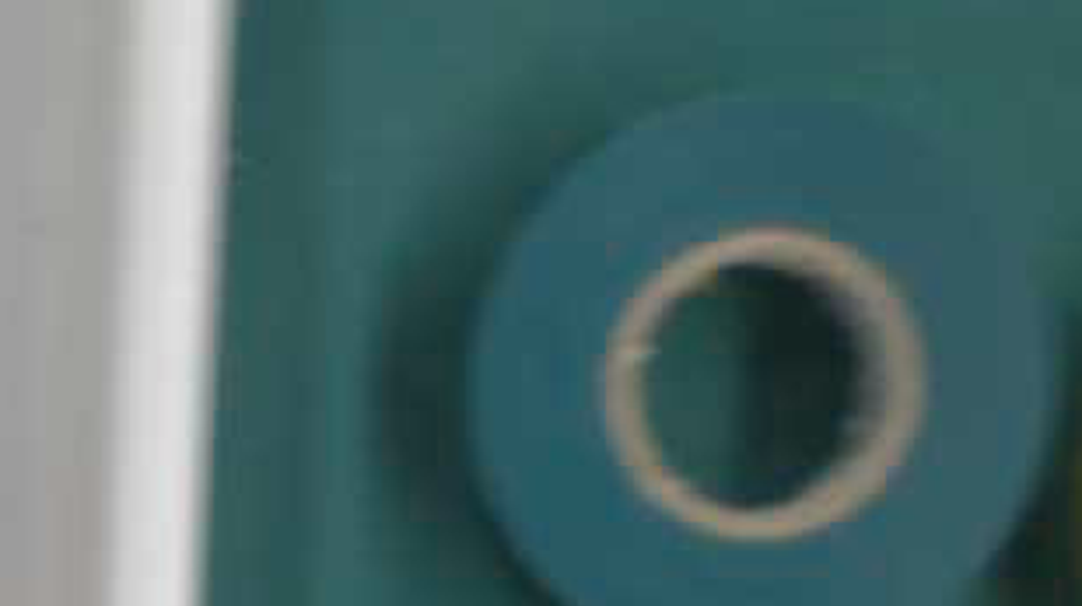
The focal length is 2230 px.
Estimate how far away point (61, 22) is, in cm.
28.7
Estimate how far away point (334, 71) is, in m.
0.290
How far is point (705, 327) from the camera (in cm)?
29.1
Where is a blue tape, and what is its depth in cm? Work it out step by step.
Location: (688, 597)
Edge pixels: (554, 592), (962, 184)
Span in the image = √((962 - 554)² + (592 - 184)²) = 577 px
Actual span ≈ 7.0 cm
Depth = focal length × actual span / span in the image = 2230 × 7.0 / 577 = 27.1 cm
